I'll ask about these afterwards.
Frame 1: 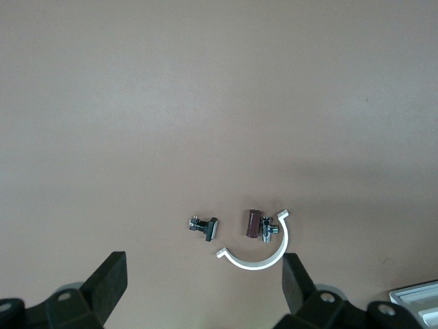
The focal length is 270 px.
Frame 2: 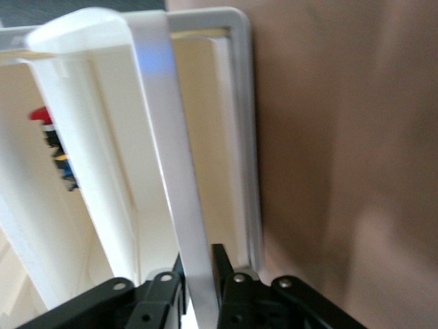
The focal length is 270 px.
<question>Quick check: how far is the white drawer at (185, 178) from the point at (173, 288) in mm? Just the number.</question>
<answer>46</answer>
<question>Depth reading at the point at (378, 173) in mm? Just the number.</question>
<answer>124</answer>
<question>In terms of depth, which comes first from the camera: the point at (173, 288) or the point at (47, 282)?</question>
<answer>point at (173, 288)</answer>
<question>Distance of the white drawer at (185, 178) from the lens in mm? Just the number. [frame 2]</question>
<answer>109</answer>
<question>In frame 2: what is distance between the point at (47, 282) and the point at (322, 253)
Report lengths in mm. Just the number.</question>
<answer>244</answer>
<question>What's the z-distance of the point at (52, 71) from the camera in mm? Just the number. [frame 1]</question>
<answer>616</answer>
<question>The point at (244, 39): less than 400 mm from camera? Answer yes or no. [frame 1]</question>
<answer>No.</answer>
